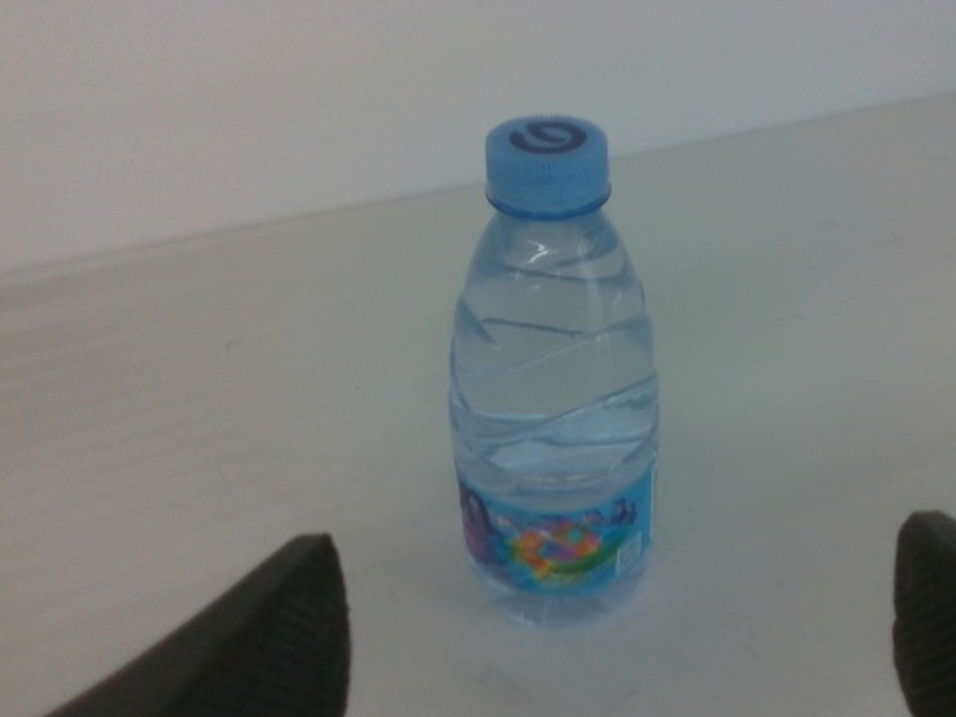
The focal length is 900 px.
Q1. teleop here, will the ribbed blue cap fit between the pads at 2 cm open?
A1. nope

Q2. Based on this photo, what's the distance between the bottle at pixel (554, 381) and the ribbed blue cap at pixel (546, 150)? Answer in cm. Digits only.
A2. 6.2

